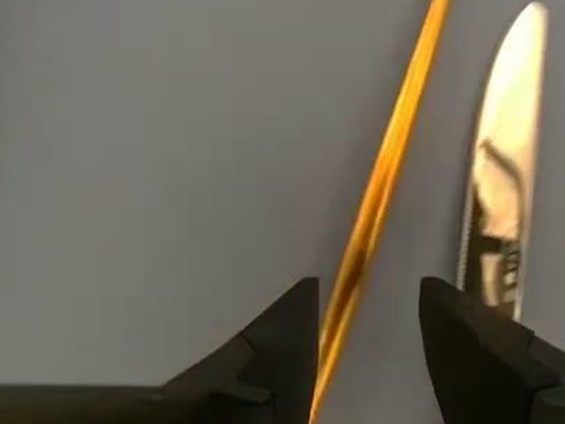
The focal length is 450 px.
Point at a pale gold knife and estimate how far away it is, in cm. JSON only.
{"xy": [504, 170], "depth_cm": 11.9}
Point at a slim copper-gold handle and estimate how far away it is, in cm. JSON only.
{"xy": [385, 170], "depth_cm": 12.1}
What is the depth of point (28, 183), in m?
0.124
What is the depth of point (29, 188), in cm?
12.4
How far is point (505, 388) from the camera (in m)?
0.065
